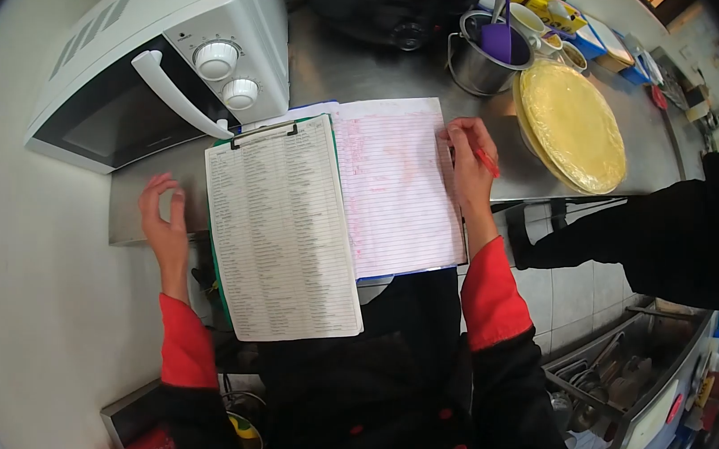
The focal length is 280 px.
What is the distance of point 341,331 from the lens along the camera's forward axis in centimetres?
38.1

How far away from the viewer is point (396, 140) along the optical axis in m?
0.404

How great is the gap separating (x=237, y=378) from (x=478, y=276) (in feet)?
1.883

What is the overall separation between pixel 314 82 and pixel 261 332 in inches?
17.05

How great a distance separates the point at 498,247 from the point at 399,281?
28.9 centimetres

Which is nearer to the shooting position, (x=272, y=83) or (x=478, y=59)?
(x=272, y=83)

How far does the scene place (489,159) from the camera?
33.1cm

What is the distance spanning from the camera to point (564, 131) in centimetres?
30.2

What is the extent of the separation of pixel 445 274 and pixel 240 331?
17.41 inches

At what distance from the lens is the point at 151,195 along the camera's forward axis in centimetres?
31.5

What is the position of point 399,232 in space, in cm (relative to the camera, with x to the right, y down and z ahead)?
(5.8, 1.2, 40.1)

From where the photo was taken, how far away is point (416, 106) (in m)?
0.407

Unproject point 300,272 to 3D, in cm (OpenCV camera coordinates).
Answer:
(-8.5, 6.9, 38.6)

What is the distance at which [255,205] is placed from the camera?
1.295ft

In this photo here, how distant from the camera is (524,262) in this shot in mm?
1163

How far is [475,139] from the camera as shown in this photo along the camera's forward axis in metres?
0.356

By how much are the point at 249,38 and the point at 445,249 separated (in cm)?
38.5

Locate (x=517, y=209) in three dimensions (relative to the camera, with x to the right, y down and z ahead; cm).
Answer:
(80.4, -8.5, 123.1)

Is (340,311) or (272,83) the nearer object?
(272,83)

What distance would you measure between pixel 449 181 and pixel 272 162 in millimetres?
272
